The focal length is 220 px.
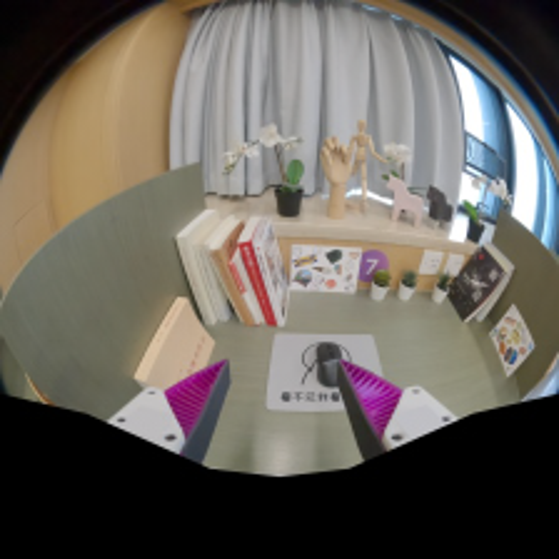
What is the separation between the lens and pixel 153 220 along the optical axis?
33.0 centimetres

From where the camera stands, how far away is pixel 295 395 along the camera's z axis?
398mm

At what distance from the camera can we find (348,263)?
2.041 feet

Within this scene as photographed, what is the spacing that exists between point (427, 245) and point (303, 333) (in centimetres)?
47.3

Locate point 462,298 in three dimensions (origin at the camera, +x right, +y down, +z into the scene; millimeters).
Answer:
(637, 68, 551)

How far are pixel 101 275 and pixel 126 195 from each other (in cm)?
12.3

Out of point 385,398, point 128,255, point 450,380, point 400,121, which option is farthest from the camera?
point 400,121

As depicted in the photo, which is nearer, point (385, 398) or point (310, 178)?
point (385, 398)

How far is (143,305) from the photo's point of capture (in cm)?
31.6

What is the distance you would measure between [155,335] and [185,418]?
322 mm

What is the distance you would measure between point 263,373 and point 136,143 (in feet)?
2.695

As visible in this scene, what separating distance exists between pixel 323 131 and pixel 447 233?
0.613 meters

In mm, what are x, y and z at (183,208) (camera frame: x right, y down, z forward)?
(-215, -157, 435)

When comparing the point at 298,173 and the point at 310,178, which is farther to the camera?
the point at 310,178

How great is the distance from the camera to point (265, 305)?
52.0 cm

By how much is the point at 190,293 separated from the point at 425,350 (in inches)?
24.49

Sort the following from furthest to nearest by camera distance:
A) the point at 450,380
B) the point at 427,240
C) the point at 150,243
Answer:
the point at 427,240 > the point at 450,380 > the point at 150,243

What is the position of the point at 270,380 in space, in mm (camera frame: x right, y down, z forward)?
(-19, 215, 427)

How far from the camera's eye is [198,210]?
1.674 feet

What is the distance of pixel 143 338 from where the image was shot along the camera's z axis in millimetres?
309

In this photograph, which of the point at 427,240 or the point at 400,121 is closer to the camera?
the point at 427,240

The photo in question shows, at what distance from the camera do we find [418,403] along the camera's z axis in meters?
0.077

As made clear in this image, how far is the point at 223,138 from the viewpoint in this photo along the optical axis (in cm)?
67.3
